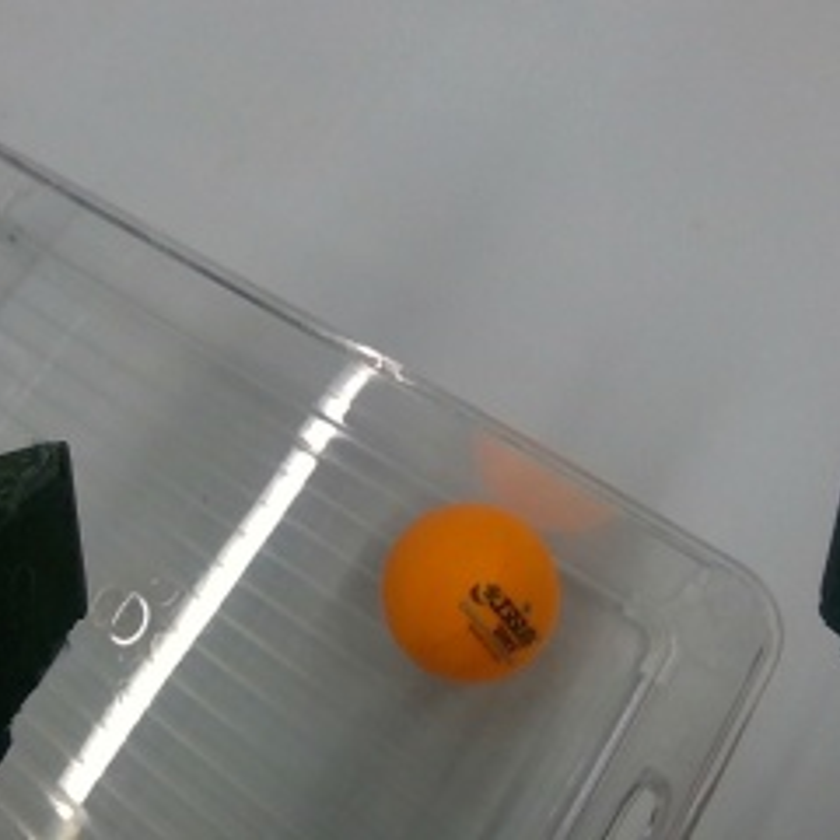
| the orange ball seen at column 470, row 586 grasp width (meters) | 0.039 |
